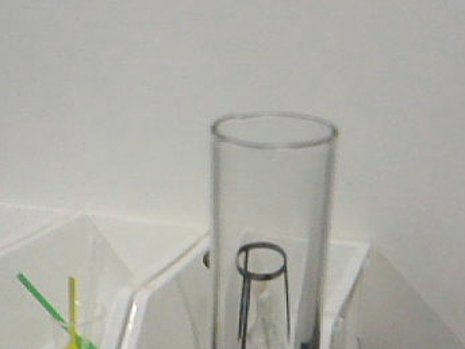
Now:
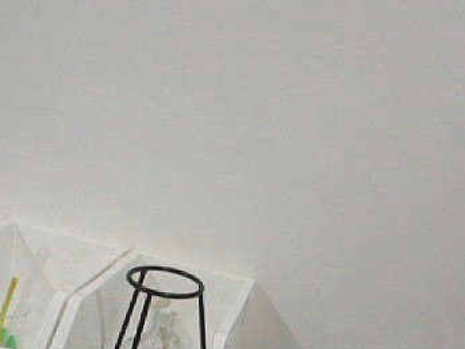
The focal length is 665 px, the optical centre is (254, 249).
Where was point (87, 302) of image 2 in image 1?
[159, 296]
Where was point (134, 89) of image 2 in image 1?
[191, 33]
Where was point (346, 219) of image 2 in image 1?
out of view
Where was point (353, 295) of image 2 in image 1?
out of view
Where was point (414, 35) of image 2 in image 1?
out of view
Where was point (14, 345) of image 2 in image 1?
out of view
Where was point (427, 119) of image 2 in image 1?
out of view
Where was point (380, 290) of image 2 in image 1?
out of view
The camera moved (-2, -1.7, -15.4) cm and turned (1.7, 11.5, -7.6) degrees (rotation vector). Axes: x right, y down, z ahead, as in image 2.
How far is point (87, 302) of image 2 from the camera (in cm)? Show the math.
Match in image 1: (159, 296)
Lens distortion: small
Without the rotation = (159, 296) rotated by (-1.7, -11.5, 7.6) degrees = (10, 296)
Parallax in x = 10 - 87 = -77 px
Pixels from centre = 10 - 254 = -244 px
Depth = (focal length * move right - pixels from centre * move ahead) / parallax = (665 * (-2) - (-244) * (-15.4)) / (-77) = (-1330 - 3757.6) / (-77) = -5087.6 / (-77) = 66.1 cm
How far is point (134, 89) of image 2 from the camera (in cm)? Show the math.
Match in image 1: (191, 33)
Lens distortion: small
Without the rotation = (191, 33) rotated by (-1.7, -11.5, 7.6) degrees = (83, 32)
Parallax in y = 32 - 89 = -57 px
Pixels from centre = 32 - 249 = -217 px
Depth = (focal length * move down - pixels from centre * move ahead) / parallax = (665 * (-1.7) - (-217) * (-15.4)) / (-57) = (-1130.5 - 3341.8) / (-57) = -4472.3 / (-57) = 78.5 cm
